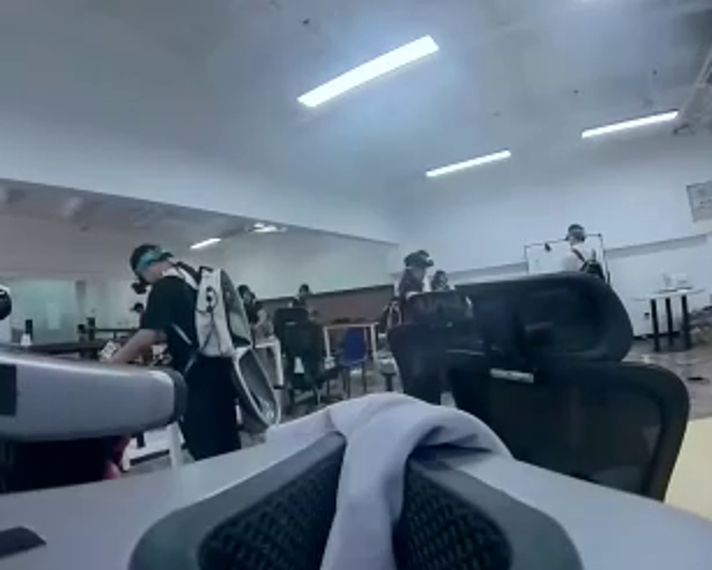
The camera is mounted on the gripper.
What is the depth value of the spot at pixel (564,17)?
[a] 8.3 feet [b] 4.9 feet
a
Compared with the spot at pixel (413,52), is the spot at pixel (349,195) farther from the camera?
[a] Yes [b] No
a
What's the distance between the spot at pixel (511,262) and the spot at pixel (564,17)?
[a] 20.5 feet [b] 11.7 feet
b
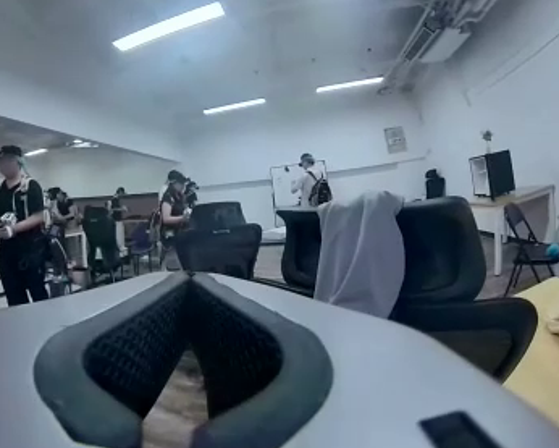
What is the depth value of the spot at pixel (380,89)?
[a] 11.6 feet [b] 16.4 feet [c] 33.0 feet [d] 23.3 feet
b
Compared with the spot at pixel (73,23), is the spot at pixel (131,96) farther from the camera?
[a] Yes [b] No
a
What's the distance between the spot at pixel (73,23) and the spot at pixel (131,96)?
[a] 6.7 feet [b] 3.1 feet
a
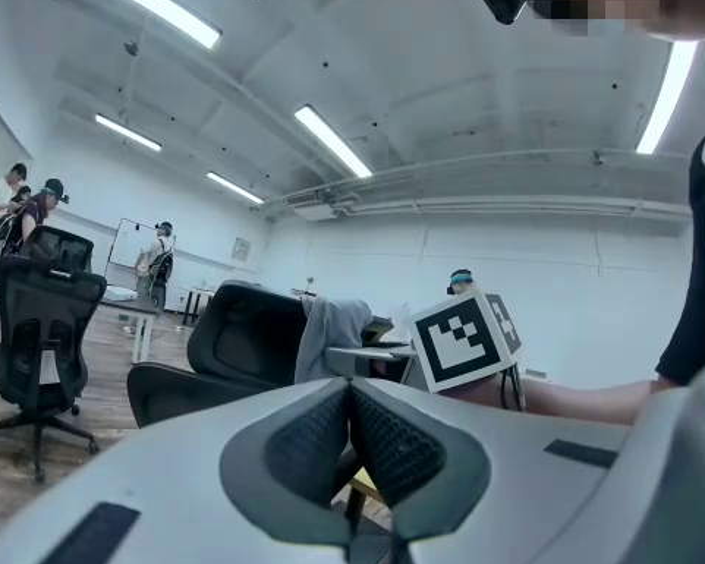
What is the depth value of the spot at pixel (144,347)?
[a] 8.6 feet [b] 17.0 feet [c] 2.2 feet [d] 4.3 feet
d
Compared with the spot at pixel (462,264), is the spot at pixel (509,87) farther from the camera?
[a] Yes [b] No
b
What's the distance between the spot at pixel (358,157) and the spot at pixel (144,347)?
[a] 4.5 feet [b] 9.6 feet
b
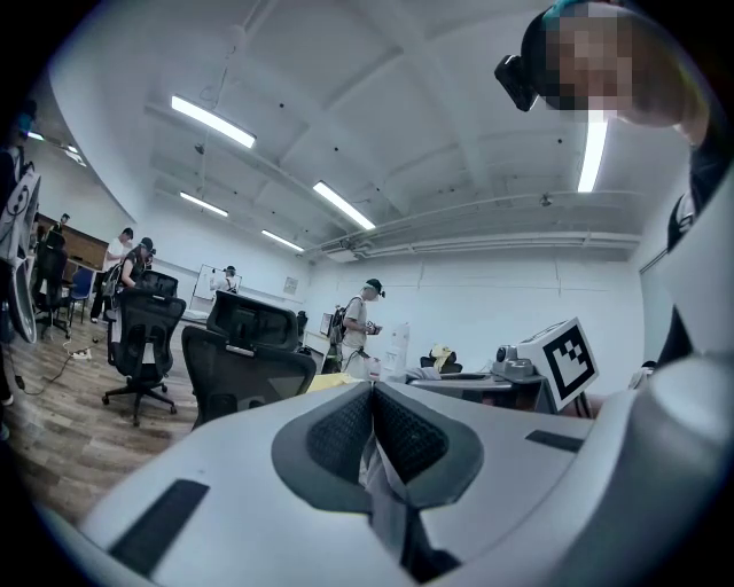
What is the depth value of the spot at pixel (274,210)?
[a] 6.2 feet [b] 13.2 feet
b
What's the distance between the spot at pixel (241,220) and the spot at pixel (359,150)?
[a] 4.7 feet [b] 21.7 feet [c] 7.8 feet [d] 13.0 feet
d
